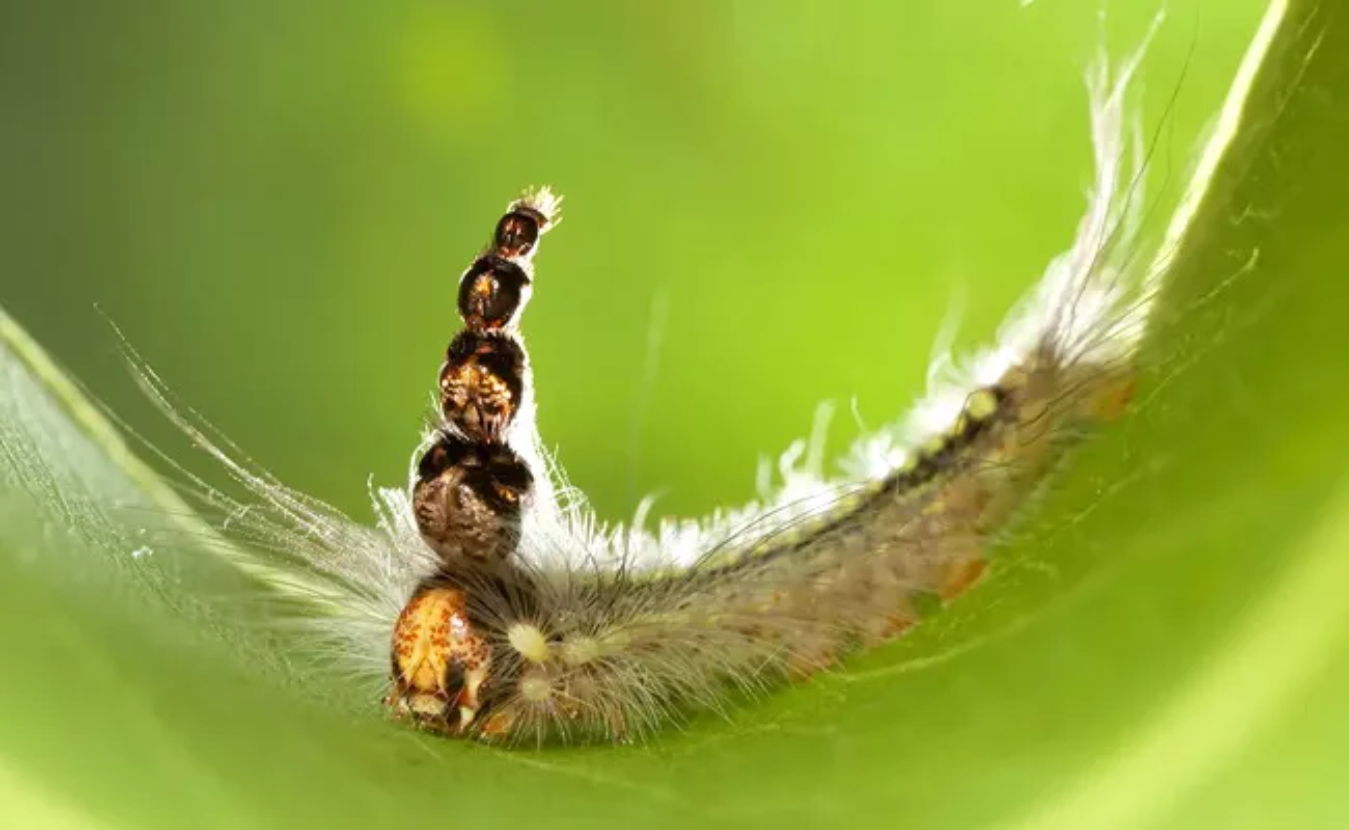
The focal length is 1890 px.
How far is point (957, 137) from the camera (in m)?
0.042
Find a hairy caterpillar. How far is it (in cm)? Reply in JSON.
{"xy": [717, 577], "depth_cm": 3.8}
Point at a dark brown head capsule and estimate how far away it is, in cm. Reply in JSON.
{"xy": [470, 499], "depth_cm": 3.9}
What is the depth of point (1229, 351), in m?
0.033
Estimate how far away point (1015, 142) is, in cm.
4.1
